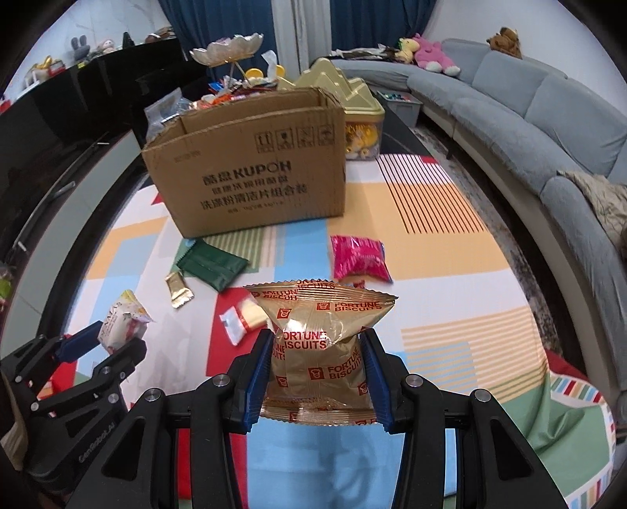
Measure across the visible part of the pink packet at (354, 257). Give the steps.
Actual size ≈ 5.5 cm
Edge pixels: (333, 257), (384, 259)
Size in the image = sqrt((384 - 333)^2 + (259 - 257)^2) = 51 px
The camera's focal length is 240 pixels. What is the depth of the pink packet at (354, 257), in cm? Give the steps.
Depth = focal length * actual size / size in the image = 240 * 5.5 / 51 = 25.9 cm
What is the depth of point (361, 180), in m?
0.377
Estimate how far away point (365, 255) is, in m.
0.242
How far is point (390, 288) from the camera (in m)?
0.255
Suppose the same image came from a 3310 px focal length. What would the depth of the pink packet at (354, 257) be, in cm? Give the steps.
Depth = focal length * actual size / size in the image = 3310 * 5.5 / 51 = 357.0 cm
